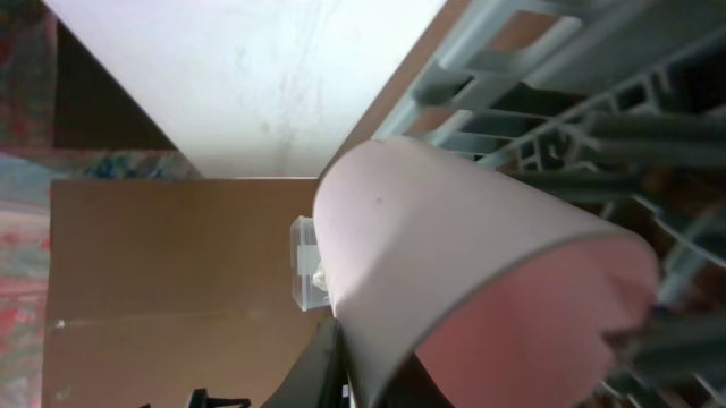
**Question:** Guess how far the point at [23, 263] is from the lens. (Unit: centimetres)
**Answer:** 219.0 cm

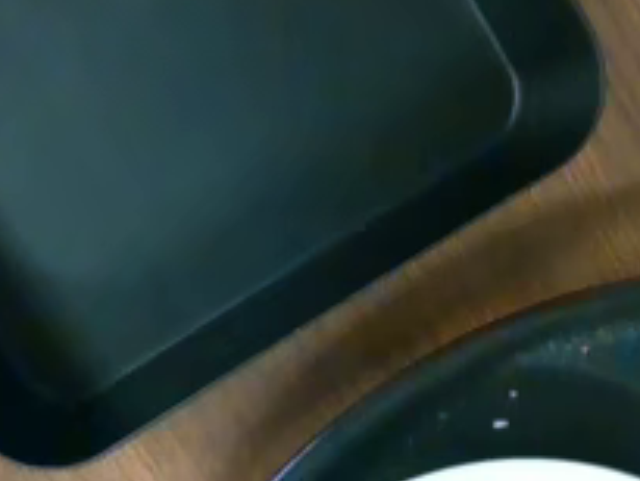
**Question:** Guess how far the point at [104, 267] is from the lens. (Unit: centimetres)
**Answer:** 29.2 cm

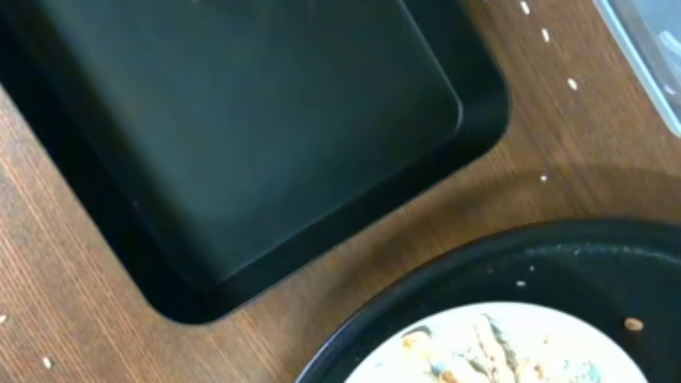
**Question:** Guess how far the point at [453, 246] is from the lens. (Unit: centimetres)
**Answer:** 29.0 cm

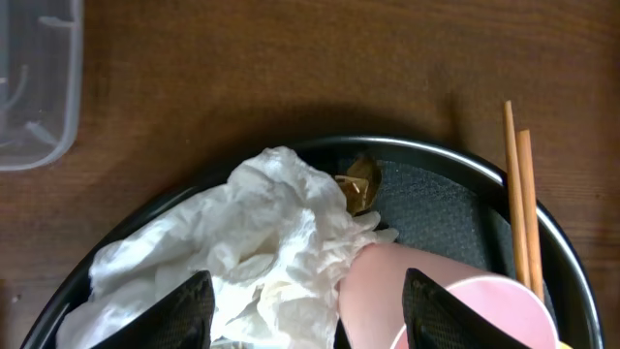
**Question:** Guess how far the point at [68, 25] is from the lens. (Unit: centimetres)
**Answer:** 15.4 cm

